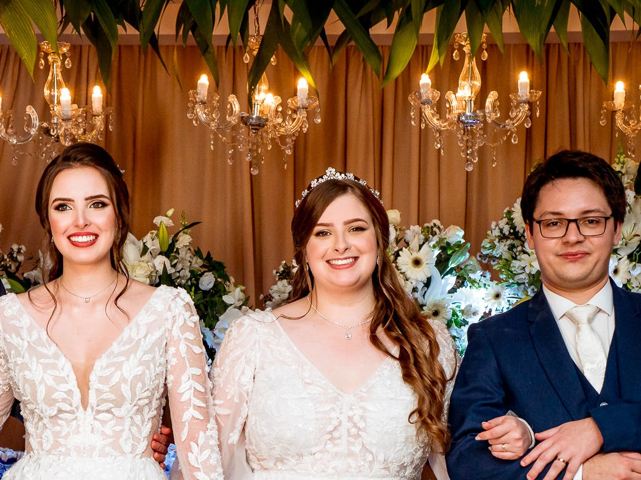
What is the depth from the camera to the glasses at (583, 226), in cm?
266.8
